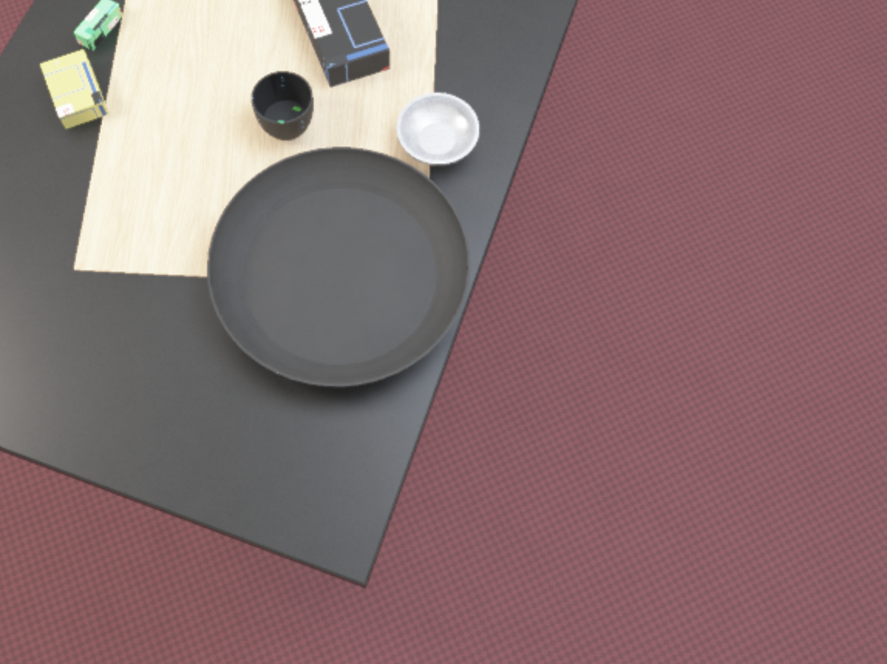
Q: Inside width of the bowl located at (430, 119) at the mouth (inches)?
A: approx. 3 inches
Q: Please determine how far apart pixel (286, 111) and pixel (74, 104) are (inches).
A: approx. 9 inches
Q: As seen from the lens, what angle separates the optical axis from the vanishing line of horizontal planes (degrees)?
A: approx. 69 degrees
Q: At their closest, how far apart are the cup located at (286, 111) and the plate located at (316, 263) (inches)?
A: approx. 1 inch
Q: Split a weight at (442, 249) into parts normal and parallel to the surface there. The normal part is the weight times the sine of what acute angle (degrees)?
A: approx. 55 degrees
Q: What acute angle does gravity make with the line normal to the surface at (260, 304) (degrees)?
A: approx. 0 degrees
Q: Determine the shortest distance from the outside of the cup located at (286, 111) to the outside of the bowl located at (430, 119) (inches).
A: approx. 4 inches
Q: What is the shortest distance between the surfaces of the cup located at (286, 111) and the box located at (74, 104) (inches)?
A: approx. 6 inches
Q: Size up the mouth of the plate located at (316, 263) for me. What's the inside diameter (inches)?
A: approx. 10 inches
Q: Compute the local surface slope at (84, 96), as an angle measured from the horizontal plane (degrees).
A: approx. 0 degrees
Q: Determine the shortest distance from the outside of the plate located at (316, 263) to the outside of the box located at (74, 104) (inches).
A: approx. 8 inches
